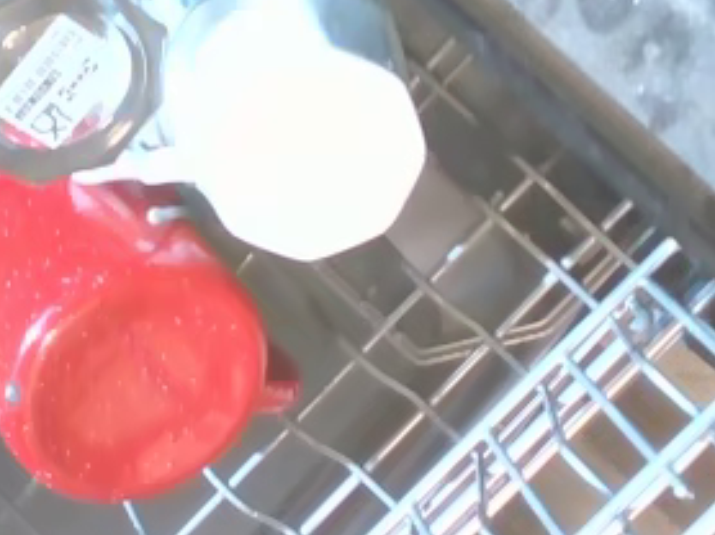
* **estimated depth of the spot at pixel column 626, row 83 (metres):** 0.296
* **distance from the spot at pixel column 199, row 338 to the spot at pixel column 309, row 343 (metres):** 0.106
* **depth offset the spot at pixel column 214, row 348 relative to the spot at pixel column 708, row 217 (metres):** 0.129
* **depth reading for the spot at pixel column 309, row 343 (metres):** 0.529
* **the spot at pixel column 623, row 32 depth (metres):** 0.296
* **Distance (the spot at pixel column 626, row 83, the spot at pixel column 623, row 32) (metres):** 0.010
* **depth of the spot at pixel column 196, row 451 (metres):** 0.437
* **the spot at pixel column 199, row 338 depth estimate (metres):** 0.427
